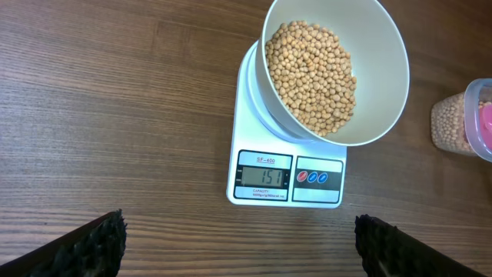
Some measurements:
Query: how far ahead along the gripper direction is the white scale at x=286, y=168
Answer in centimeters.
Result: 18.0 centimeters.
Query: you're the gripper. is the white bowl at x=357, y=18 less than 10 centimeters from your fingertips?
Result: No.
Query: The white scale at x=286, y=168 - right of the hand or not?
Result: Yes.
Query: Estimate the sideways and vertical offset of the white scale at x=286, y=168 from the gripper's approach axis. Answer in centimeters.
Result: 4.6 centimeters to the right, then 8.9 centimeters down.
